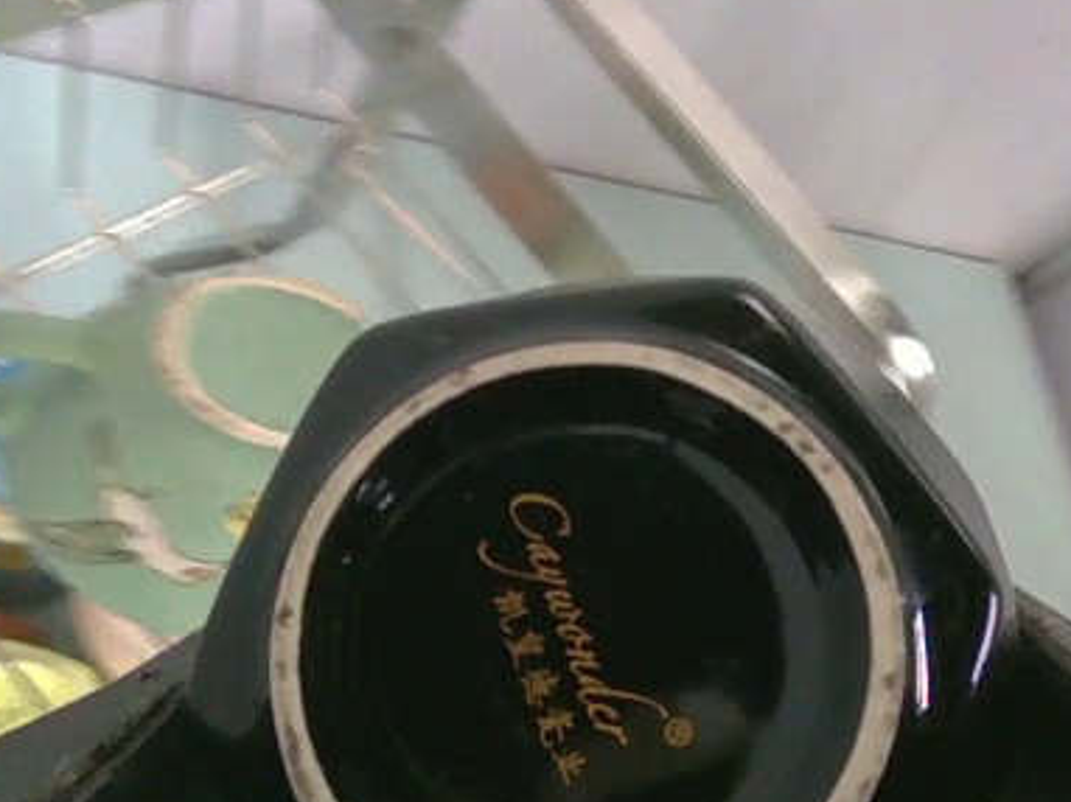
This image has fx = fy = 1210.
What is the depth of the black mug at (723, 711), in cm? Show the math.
True span ≈ 6.5 cm
Edge pixels: (214, 747), (1006, 692)
Span in the image = √((1006 − 214)² + (747 − 692)²) = 794 px
Distance = focal length × true span ÷ span in the image = 1210 × 6.5 ÷ 794 = 9.9 cm
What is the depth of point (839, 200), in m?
0.991
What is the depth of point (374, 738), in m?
0.098
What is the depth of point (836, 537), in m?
0.095
